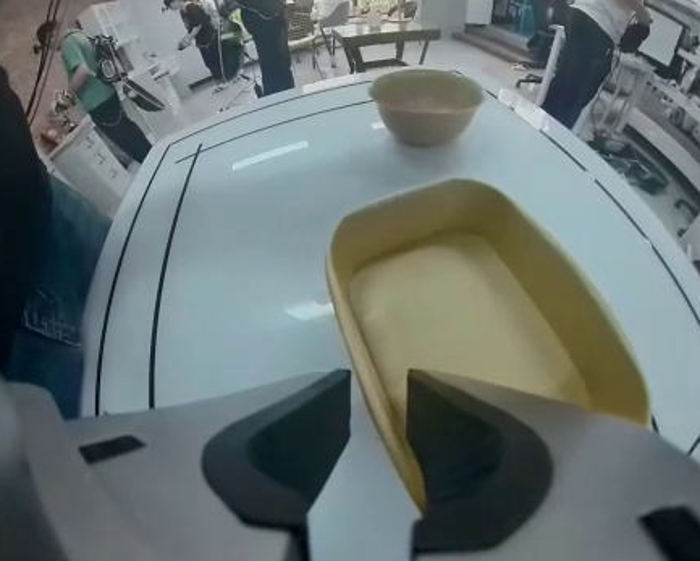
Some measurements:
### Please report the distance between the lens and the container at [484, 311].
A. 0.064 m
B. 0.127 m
B.

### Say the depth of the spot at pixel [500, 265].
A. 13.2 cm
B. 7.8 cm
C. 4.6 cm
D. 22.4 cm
A.

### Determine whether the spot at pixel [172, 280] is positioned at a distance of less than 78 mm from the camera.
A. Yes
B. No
B.

